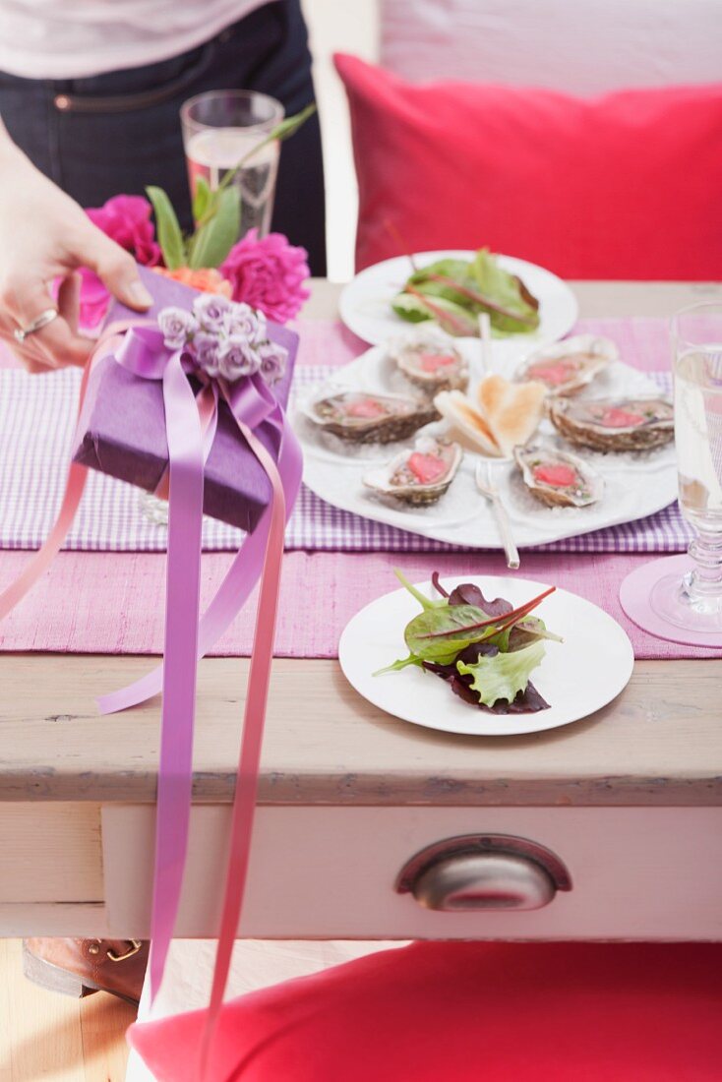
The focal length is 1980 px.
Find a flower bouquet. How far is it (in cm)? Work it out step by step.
Position in the image: (204, 247)
Edge pixels: (85, 269), (303, 249)
Size in the image = √((303 - 85)² + (269 - 249)²) = 219 px
Actual size ≈ 16.8 cm
Distance = focal length × actual size / size in the image = 1980 × 16.8 / 219 = 151.9 cm
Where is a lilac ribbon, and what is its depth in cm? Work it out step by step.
Position in the image: (186, 591)
Edge pixels: (153, 991), (203, 375)
Size in the image = √((203 - 153)² + (991 - 375)²) = 618 px
Actual size ≈ 38.7 cm
Distance = focal length × actual size / size in the image = 1980 × 38.7 / 618 = 124.0 cm
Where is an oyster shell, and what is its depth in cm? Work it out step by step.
Position in the image: (368, 415)
Edge pixels: (303, 411), (435, 419)
Size in the image = √((435 - 303)² + (419 - 411)²) = 132 px
Actual size ≈ 10.0 cm
Distance = focal length × actual size / size in the image = 1980 × 10.0 / 132 = 150.0 cm
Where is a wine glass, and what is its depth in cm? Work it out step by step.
Position in the image: (233, 144)
Edge pixels: (213, 90), (266, 233)
Size in the image = √((266 - 213)² + (233 - 90)²) = 153 px
Actual size ≈ 12.6 cm
Distance = focal length × actual size / size in the image = 1980 × 12.6 / 153 = 163.1 cm
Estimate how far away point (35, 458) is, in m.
1.497
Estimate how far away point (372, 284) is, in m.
1.759
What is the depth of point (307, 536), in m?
1.407
